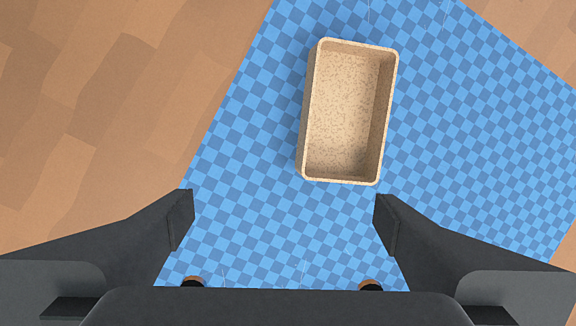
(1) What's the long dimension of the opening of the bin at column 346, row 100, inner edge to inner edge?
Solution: 3.7 inches
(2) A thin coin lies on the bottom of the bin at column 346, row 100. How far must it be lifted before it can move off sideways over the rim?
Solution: 1.0 inches
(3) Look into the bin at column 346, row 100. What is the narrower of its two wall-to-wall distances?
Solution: 2.2 inches
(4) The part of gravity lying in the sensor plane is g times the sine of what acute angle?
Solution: 13 deg
